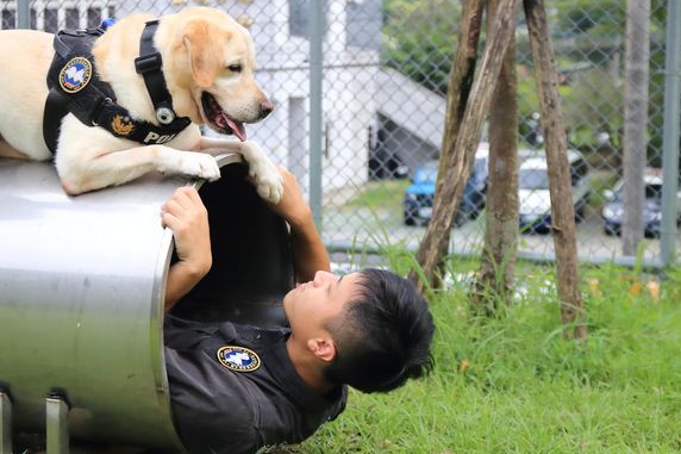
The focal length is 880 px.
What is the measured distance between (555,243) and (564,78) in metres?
2.92

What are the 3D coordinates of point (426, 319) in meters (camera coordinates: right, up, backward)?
(0.24, -0.26, -2.44)

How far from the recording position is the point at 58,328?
2169 mm

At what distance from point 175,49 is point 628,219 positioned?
124 inches

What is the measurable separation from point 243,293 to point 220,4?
2.95 m

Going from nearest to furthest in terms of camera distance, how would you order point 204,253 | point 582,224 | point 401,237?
point 204,253 < point 401,237 < point 582,224

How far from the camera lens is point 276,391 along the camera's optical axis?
8.12 feet

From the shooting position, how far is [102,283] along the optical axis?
2151 millimetres

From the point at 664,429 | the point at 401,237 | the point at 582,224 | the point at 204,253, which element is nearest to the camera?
the point at 204,253

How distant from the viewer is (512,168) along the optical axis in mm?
3732

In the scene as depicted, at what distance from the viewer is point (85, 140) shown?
251cm

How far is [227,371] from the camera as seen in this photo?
7.92ft

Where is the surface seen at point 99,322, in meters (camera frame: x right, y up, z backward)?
(-0.59, -0.23, -2.14)

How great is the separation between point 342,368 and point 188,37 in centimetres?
104

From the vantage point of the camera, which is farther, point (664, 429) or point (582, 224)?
point (582, 224)

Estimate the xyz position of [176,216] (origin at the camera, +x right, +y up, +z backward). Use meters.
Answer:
(-0.42, 0.03, -2.28)

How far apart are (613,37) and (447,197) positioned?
3202 millimetres

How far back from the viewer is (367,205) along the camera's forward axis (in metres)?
4.46

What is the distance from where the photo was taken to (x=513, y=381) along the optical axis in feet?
10.9

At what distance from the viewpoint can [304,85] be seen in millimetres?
5887

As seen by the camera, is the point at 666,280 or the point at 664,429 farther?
the point at 666,280

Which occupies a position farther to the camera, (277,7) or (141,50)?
(277,7)

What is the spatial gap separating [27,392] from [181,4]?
3.90 m
